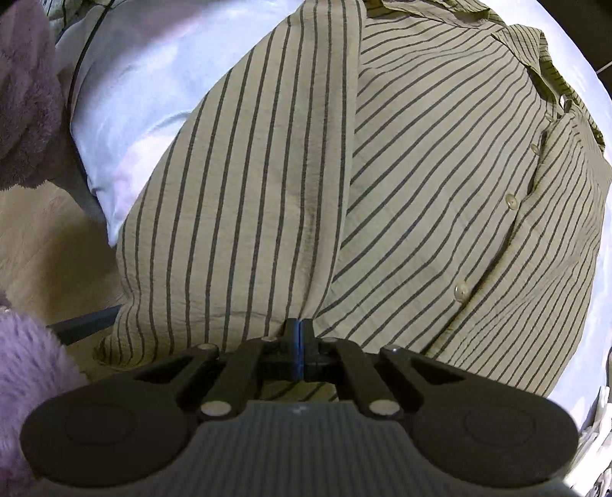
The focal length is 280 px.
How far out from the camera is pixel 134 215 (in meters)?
0.14

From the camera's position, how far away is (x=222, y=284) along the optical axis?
5.74 inches

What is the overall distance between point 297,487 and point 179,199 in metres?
0.15

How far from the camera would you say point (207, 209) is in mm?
150

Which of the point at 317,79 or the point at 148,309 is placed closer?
the point at 148,309

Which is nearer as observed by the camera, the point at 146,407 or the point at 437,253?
the point at 146,407

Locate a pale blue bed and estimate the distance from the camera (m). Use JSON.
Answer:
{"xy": [126, 96], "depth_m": 0.160}

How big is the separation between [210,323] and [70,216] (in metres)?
0.71

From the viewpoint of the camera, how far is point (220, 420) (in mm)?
51

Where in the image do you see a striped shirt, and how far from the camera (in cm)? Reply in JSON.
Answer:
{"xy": [383, 191], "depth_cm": 16.2}

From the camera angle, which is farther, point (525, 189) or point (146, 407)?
point (525, 189)

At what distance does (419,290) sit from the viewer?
0.16 meters

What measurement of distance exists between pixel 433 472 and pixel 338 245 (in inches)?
4.93

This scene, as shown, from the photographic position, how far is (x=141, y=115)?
0.16m

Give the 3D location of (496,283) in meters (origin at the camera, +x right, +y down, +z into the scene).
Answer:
(0.135, 0.020, 0.166)

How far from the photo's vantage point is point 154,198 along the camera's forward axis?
5.80 inches

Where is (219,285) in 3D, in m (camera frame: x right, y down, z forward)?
(-0.043, 0.016, 0.146)

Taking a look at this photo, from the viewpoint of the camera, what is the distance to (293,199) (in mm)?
156

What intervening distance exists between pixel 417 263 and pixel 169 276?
5.55 inches
